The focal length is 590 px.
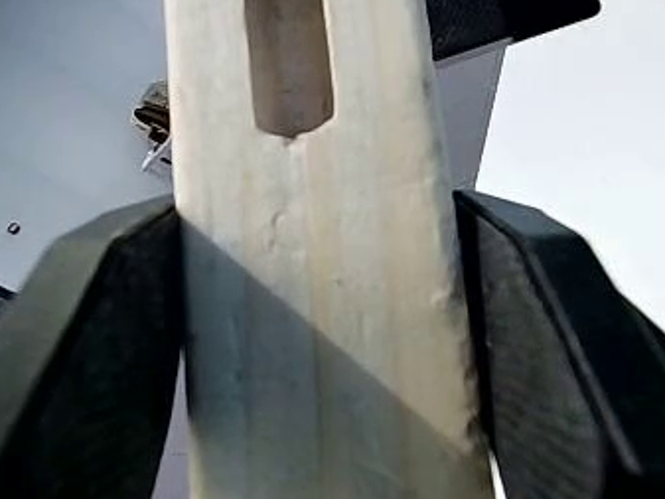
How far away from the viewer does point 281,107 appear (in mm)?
95

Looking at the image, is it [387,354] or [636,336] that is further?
[387,354]

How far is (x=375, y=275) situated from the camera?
0.084 metres

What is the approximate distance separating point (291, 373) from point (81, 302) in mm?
31

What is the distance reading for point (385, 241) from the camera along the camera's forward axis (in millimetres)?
85

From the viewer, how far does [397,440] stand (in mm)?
82

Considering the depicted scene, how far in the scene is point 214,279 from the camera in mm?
87

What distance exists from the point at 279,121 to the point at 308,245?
0.022 metres

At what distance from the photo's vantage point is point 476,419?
82 millimetres

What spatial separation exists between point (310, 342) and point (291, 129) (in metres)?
0.034

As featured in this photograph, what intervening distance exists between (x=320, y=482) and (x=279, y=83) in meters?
0.060

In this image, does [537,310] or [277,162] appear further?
[277,162]

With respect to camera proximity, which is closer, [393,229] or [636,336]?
[636,336]

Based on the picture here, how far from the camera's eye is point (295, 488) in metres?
0.083

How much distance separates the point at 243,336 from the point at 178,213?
0.020 meters

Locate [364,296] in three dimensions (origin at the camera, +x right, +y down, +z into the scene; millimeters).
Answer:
(4, 6, 84)

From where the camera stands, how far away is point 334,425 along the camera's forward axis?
0.272 feet

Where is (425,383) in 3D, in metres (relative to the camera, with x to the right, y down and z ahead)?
(0.013, 0.018, 0.082)

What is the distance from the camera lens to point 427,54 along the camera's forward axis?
0.292ft

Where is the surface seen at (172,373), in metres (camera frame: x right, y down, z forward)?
(-0.022, 0.017, 0.085)
